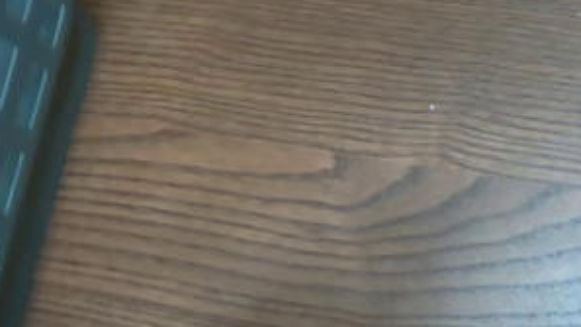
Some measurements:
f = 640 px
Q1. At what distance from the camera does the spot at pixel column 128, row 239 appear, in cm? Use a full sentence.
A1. From where the picture was taken, the spot at pixel column 128, row 239 is about 30.8 centimeters away.

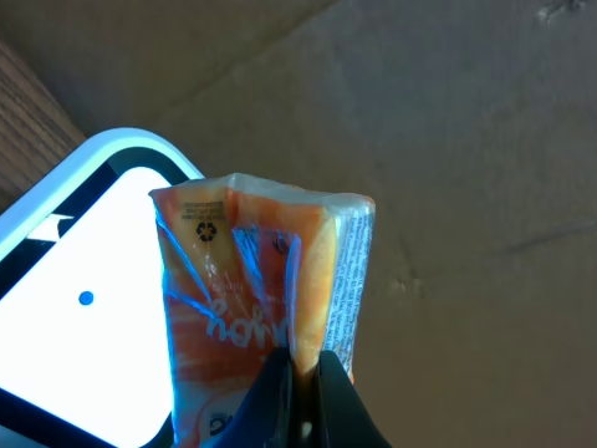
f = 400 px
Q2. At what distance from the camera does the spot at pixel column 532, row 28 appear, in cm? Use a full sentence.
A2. From where the picture was taken, the spot at pixel column 532, row 28 is about 15.1 centimeters away.

